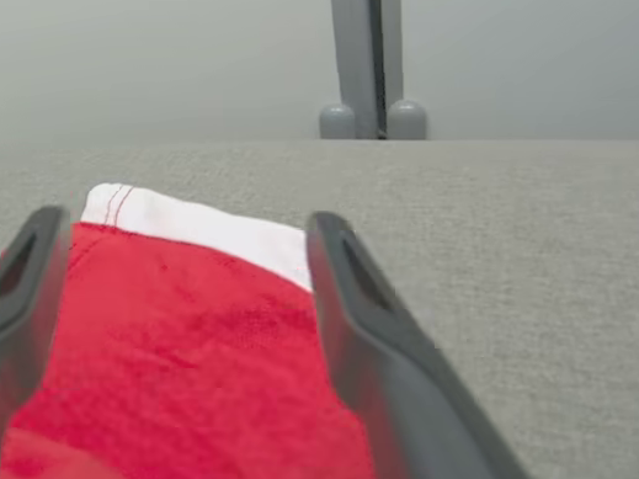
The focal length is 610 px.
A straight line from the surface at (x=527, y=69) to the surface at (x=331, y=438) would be 52 cm long.
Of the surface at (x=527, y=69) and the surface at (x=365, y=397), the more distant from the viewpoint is the surface at (x=527, y=69).
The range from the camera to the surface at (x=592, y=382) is 22 cm.
